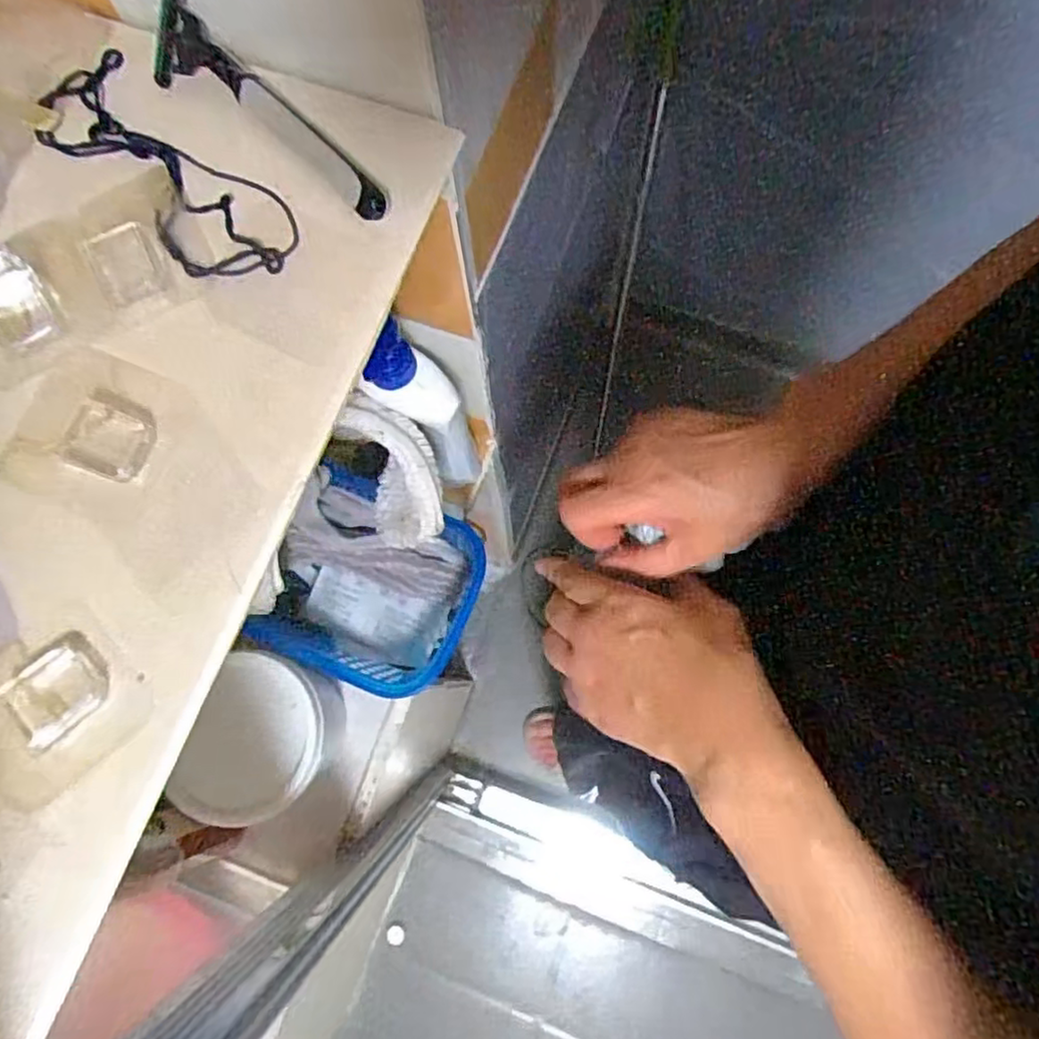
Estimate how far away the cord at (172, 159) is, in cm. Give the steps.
Edge pixels: (60, 81), (276, 275)
Actual size: about 12.0 cm
Size in pixels = sqrt((276 - 60)^2 + (275 - 81)^2) = 290 px
Focal length: about 670 px
Distance = focal length * actual size / size in pixels = 670 * 12.0 / 290 = 27.7 cm
